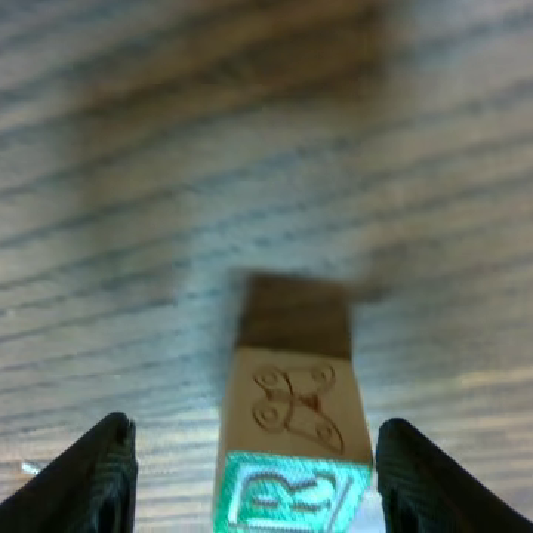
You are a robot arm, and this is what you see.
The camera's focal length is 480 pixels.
sideways and vertical correction to aim the gripper at the butterfly cube (mm)? No need to be exact.
Answer:
5 mm right; 6 mm down
Quick one: depth of the butterfly cube (mm)? No need to be exact.
Answer:
Approximately 94 mm
